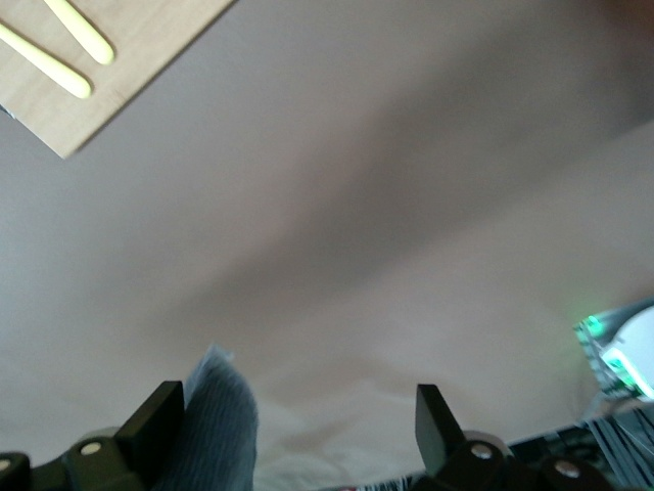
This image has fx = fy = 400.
Checking: how far is the cloth seen at (x=221, y=435) from my camera right now, in centimetres? Just the number.
=> 14.3
Are the camera and pixel (x=330, y=147) separated by more than 30 cm?
=> yes
What's the depth of pixel (x=477, y=249) in this frame, in centimetres? Just the number.
=> 52.3
How far is pixel (x=477, y=249) from the cloth seen at (x=221, y=435), in centimetres? Just the number.
=> 45.3
Along the camera's viewing axis, how much farther is pixel (x=34, y=441) than pixel (x=209, y=299), in centimetres? Just the number.
=> 24.9
